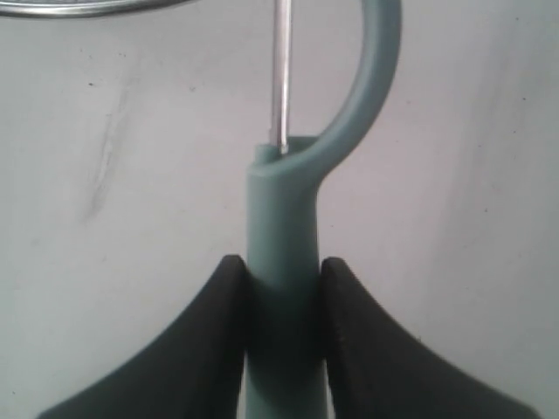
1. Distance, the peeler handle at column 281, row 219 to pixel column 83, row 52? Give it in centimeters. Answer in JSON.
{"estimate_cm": 20.1}
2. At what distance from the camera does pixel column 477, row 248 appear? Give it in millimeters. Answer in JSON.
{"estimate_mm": 238}
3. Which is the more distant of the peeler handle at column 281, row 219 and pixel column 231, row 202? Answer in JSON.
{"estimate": "pixel column 231, row 202"}
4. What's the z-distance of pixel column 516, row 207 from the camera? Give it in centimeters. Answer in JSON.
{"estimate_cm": 23.7}
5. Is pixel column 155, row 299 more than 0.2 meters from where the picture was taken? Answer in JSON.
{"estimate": true}
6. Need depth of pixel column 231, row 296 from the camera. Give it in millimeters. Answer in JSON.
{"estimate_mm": 96}
